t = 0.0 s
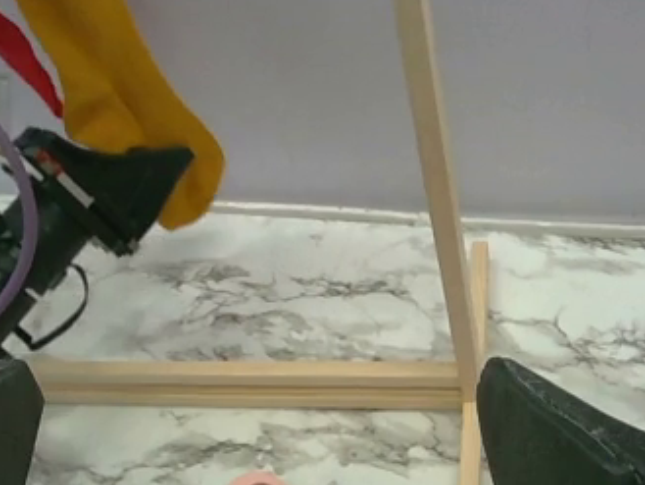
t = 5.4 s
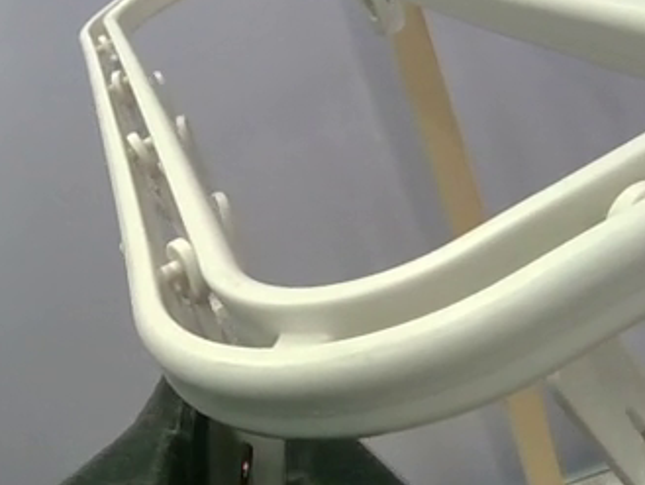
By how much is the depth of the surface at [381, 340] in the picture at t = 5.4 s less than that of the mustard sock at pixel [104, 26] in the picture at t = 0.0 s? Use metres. 0.399 metres
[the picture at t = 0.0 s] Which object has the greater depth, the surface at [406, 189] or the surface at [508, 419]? the surface at [406, 189]
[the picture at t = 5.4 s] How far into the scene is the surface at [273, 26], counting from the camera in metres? about 0.588 metres
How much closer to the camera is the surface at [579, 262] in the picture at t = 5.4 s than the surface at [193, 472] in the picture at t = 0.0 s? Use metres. 0.462 metres
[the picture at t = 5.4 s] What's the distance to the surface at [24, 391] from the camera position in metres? about 0.657 metres
